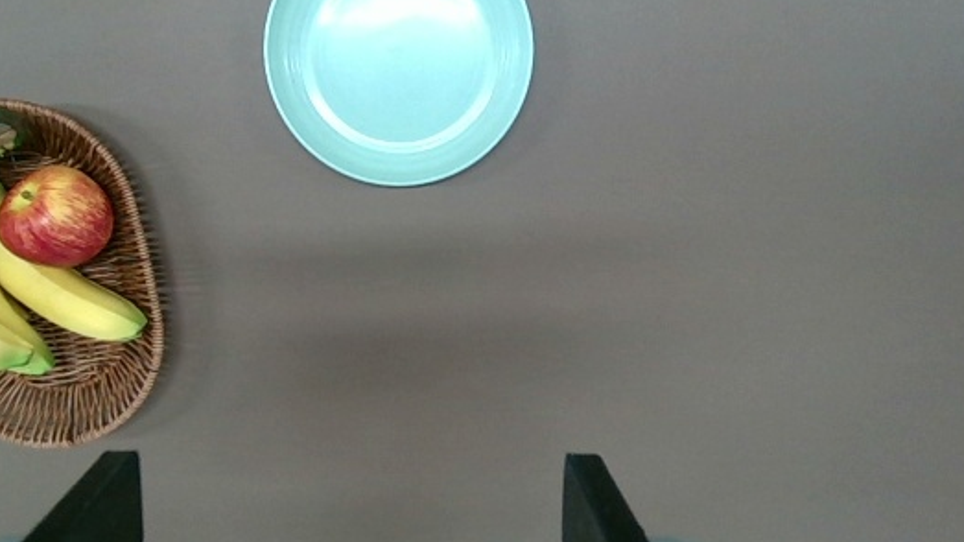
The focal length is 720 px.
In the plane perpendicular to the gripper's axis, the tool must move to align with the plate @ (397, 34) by 7 millimetres to the right and 152 millimetres up.
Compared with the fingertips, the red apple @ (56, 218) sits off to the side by 232 millimetres to the left.
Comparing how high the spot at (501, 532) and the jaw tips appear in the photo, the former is lower.
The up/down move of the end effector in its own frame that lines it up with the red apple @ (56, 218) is 18 millimetres up.
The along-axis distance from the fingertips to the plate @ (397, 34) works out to 389 millimetres.
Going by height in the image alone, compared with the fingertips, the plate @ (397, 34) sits higher.
